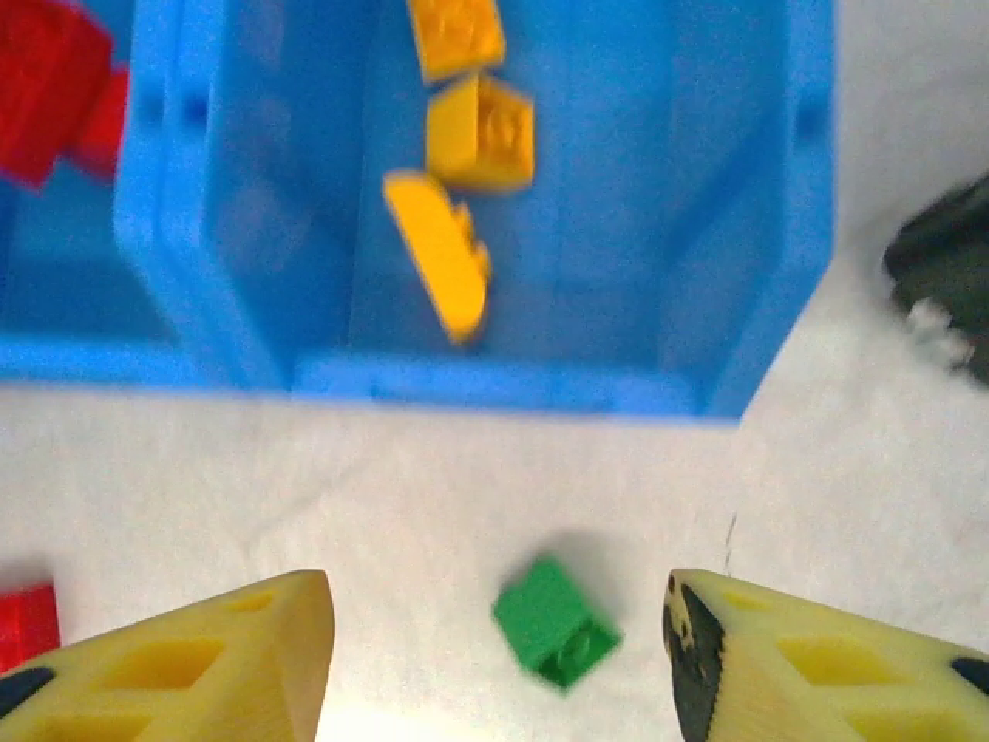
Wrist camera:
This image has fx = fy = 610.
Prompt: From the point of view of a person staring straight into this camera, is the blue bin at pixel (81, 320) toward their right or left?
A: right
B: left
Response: A

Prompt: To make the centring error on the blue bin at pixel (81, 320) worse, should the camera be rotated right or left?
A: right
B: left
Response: A

